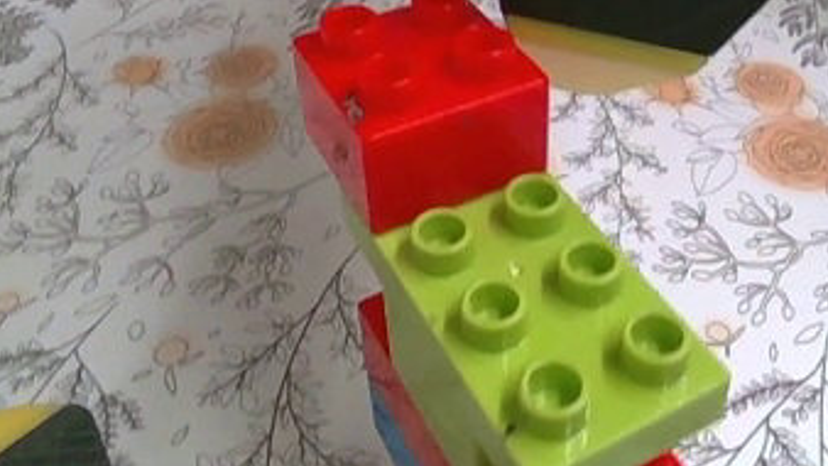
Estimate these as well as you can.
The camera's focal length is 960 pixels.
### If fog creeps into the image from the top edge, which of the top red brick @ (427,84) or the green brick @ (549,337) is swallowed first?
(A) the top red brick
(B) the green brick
A

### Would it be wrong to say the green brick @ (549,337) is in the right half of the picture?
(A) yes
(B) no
B

